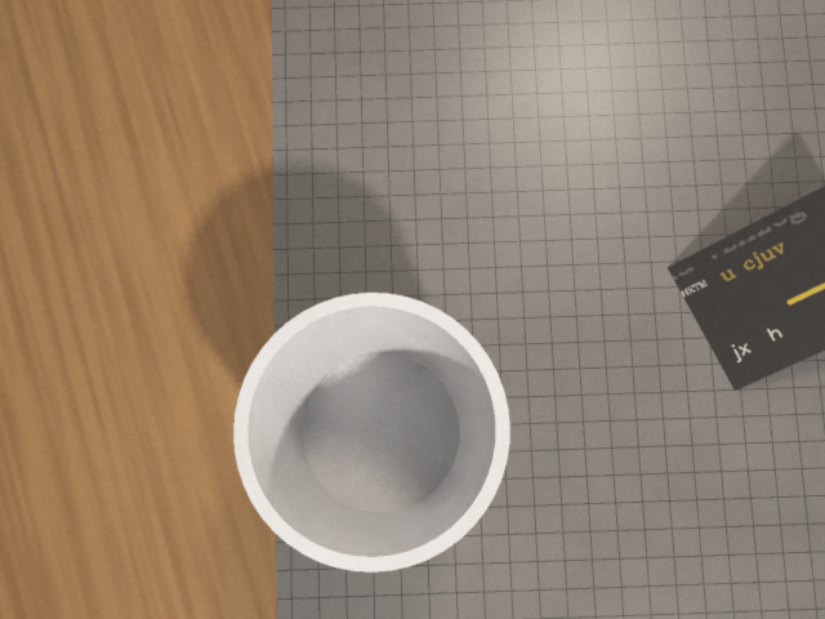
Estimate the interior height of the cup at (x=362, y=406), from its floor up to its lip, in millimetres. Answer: 72 mm
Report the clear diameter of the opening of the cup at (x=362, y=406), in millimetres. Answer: 72 mm
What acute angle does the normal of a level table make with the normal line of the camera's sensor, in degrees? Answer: 9°
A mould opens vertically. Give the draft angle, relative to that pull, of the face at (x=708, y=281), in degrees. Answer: 66°
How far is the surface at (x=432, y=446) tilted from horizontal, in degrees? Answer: 0°
